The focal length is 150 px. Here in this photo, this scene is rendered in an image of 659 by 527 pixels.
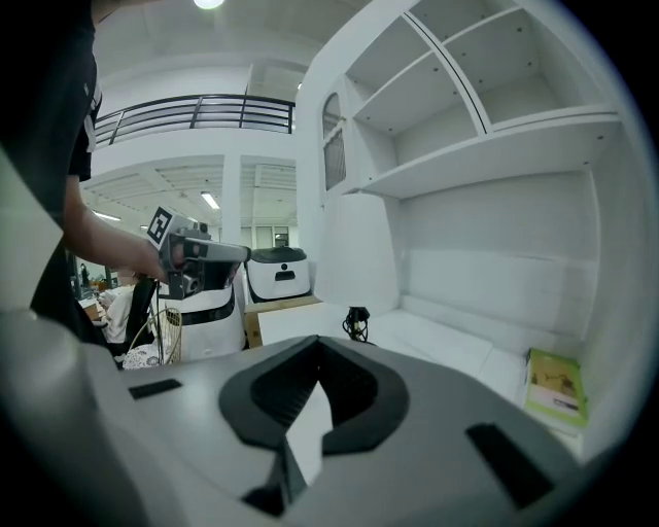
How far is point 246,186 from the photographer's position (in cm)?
306.3

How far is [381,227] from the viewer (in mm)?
237

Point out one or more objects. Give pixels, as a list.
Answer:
- cord (356,321)

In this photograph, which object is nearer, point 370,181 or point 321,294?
point 321,294

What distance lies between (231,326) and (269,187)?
10.568ft

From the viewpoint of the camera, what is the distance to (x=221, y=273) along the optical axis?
240 mm

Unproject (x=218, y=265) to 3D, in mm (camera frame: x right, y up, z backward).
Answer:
(-192, -8, -235)

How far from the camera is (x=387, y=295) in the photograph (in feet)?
0.772

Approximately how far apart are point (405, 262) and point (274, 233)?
378.5 centimetres

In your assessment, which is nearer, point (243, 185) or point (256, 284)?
point (256, 284)

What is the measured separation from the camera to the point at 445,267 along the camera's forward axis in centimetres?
49.5

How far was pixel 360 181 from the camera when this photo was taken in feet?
1.678

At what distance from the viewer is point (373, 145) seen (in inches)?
20.88

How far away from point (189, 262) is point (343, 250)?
10.20 inches

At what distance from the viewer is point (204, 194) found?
268.9 cm

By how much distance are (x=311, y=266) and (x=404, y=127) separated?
1.376 meters

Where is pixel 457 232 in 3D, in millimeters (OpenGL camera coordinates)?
(436, 98, -441)

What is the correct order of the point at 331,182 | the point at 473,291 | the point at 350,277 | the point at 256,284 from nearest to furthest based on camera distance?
the point at 350,277 < the point at 473,291 < the point at 331,182 < the point at 256,284
